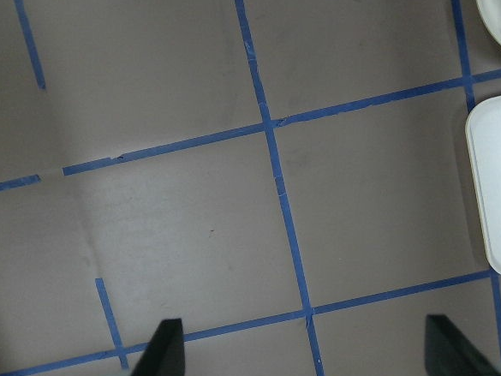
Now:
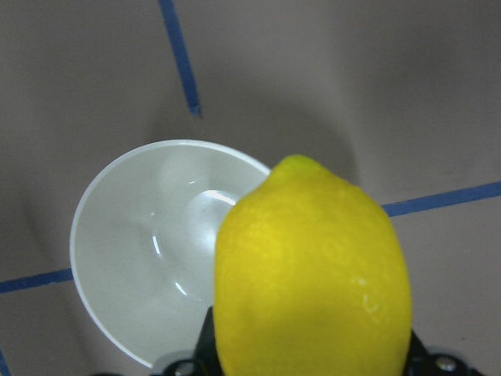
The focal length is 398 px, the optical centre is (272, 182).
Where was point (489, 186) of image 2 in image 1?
[217, 134]
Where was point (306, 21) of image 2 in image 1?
[106, 37]
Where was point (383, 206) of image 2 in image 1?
[158, 147]
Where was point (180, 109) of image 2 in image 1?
[32, 87]
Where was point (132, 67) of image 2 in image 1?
[1, 61]
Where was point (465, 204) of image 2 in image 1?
[204, 145]
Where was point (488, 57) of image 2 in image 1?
[208, 60]
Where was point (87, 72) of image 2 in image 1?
out of view
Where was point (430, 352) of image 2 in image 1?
on the gripper
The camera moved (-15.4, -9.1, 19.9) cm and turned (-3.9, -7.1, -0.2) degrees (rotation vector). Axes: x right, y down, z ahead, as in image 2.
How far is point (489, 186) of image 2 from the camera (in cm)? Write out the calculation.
Same point in image 1: (217, 134)
Lens distortion: small
Corrected for the turn = (217, 134) rotated by (3.9, 7.1, 0.2) degrees = (267, 107)
Shift in x = 267 - 489 = -222 px
Pixels from centre = 267 - 272 = -5 px
Depth = (focal length · move right - pixels from centre · move ahead) / shift = (398 · (-15.4) - (-5) · 19.9) / (-222) = (-6129.2 - (-99.5)) / (-222) = -6029.7 / (-222) = 27.2 cm
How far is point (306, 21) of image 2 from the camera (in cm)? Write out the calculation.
Same point in image 1: (106, 37)
Lens distortion: small
Corrected for the turn = (106, 37) rotated by (3.9, 7.1, 0.2) degrees = (158, 12)
Shift in x = 158 - 306 = -148 px
Pixels from centre = 158 - 272 = -114 px
Depth = (focal length · move right - pixels from centre · move ahead) / shift = (398 · (-15.4) - (-114) · 19.9) / (-148) = (-6129.2 - (-2268.6)) / (-148) = -3860.6 / (-148) = 26.1 cm
